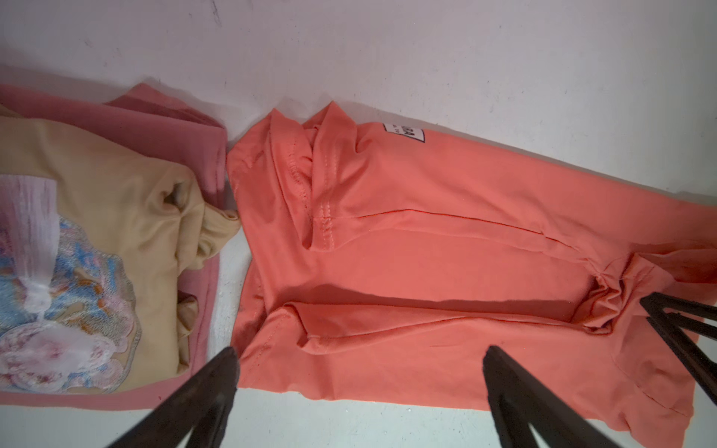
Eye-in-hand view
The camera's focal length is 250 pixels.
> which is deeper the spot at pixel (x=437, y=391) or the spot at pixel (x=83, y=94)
The spot at pixel (x=437, y=391)
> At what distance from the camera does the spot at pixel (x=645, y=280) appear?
26.7 centimeters
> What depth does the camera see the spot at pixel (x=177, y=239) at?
16.0 centimeters
